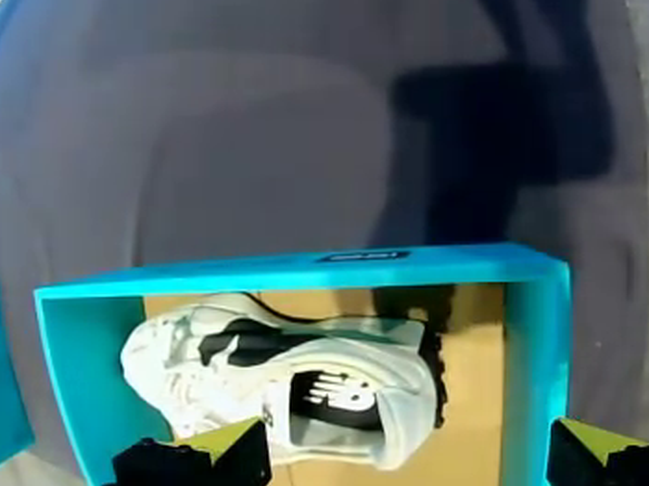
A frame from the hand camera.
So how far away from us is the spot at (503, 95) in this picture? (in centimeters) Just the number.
28.1

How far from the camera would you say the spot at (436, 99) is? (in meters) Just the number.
0.297

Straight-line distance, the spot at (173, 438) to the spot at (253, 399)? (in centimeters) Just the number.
23.3

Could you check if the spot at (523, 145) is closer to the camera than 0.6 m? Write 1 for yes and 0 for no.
1

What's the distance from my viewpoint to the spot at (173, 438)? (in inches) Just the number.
15.4

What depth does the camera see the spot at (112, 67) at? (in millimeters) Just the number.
400

